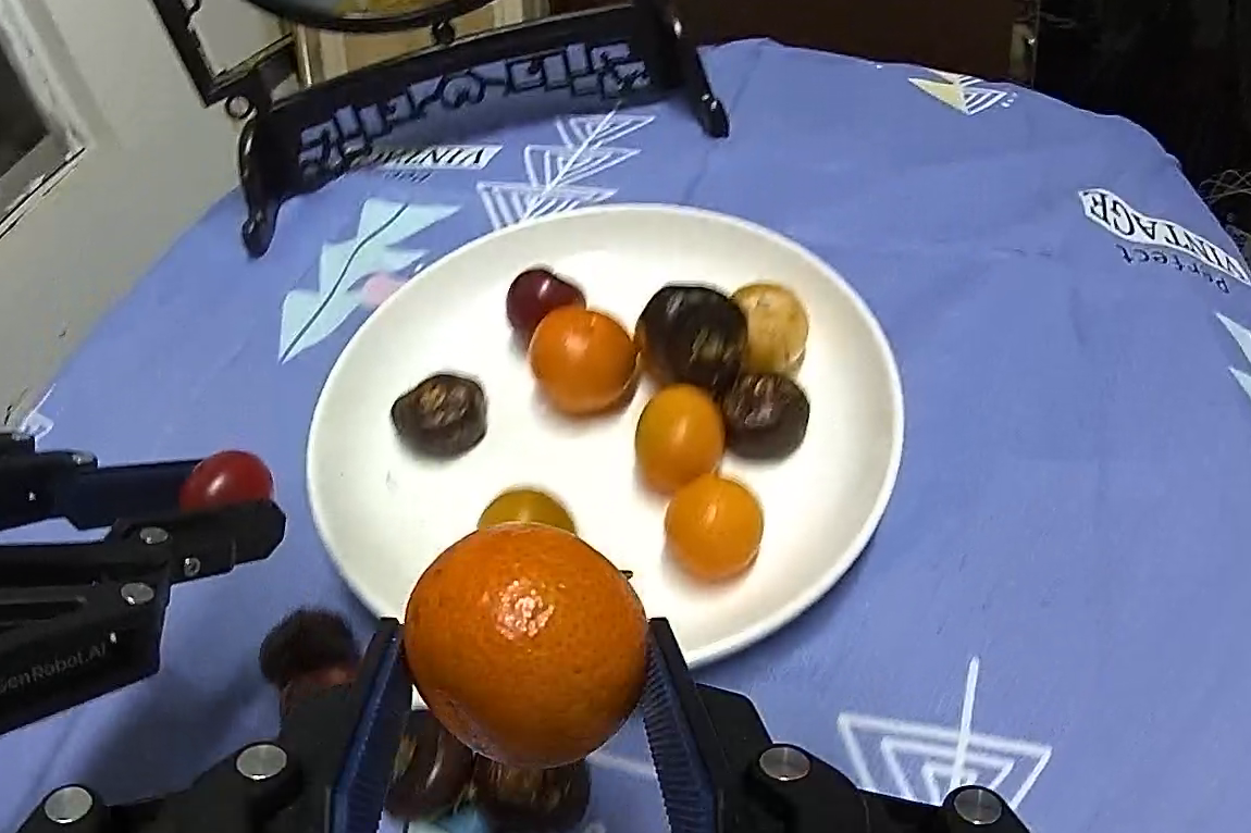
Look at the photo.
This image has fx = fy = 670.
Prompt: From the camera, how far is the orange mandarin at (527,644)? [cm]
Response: 9.7 cm.

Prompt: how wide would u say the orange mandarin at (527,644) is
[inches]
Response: 1.6 in.

